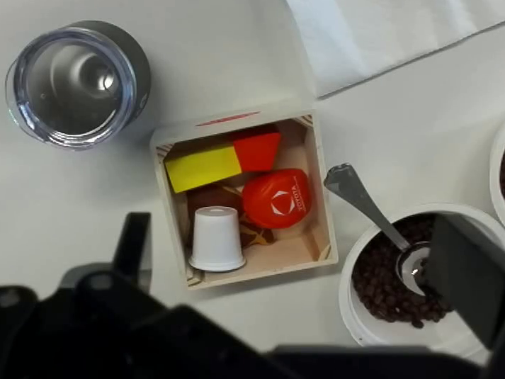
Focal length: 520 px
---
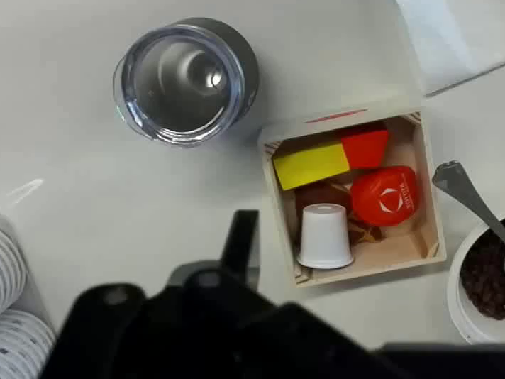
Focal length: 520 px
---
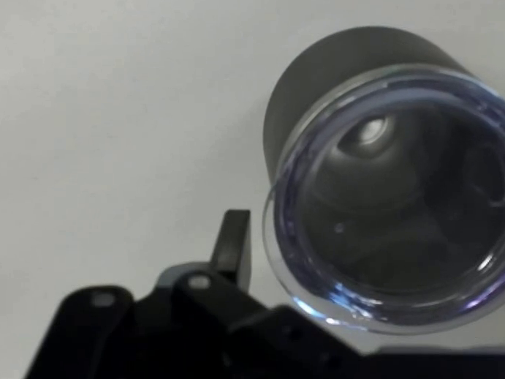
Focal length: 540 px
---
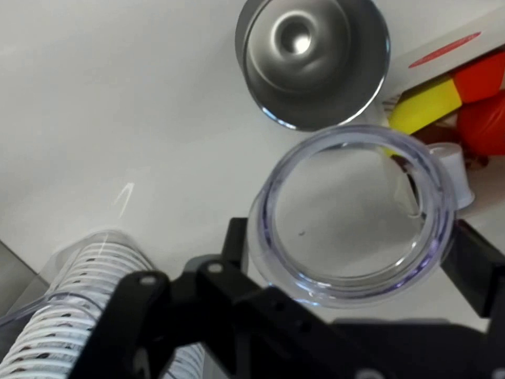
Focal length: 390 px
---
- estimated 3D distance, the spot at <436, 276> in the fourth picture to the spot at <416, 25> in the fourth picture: 0.264 m
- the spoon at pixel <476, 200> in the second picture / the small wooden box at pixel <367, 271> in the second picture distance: 0.107 m
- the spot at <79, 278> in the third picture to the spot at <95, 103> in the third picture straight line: 0.098 m
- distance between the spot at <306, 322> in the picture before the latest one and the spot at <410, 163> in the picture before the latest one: 0.134 m
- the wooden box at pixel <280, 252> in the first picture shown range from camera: 0.462 m
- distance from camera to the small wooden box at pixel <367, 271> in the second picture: 0.432 m
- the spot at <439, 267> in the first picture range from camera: 0.163 m
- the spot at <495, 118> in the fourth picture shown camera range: 0.282 m
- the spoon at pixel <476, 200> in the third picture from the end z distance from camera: 0.384 m
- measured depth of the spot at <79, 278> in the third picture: 0.298 m
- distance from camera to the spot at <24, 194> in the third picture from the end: 0.500 m
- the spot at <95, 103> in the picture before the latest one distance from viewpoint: 0.260 m
